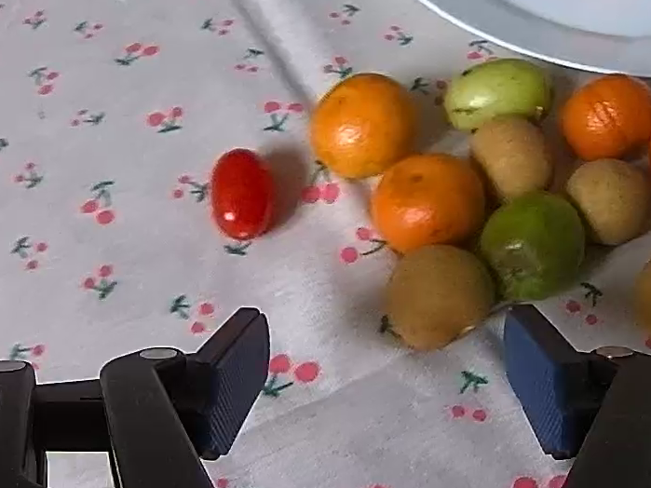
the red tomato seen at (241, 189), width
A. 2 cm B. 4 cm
A.
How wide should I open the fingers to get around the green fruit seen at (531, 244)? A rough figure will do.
3 cm.
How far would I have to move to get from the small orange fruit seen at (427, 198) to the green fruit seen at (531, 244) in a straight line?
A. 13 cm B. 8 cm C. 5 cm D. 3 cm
D.
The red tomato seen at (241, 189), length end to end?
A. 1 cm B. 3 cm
B.
